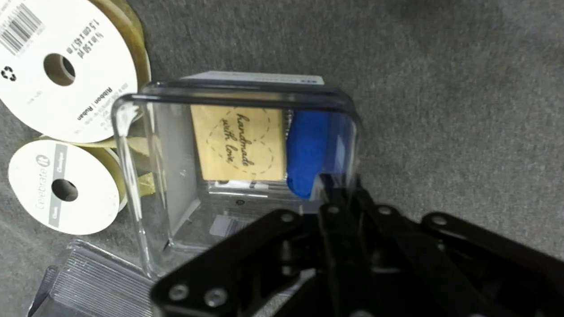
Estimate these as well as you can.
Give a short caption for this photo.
Gripper over a clear bin beside ribbon spools
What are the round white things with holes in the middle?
They are spools of ribbon.
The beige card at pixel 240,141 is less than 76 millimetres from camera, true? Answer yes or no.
no
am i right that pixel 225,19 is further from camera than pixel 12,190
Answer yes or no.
no
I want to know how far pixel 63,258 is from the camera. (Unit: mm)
300 millimetres
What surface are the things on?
They are on a dark grey, carpet-like surface.
